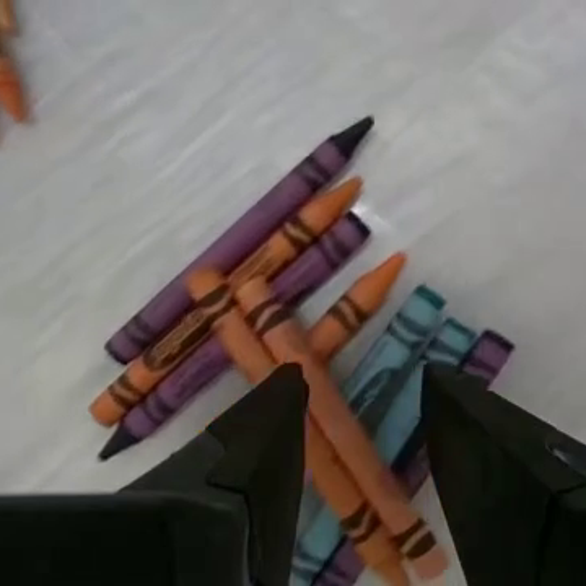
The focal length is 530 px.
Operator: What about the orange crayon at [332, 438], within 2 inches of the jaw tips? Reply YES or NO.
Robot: YES
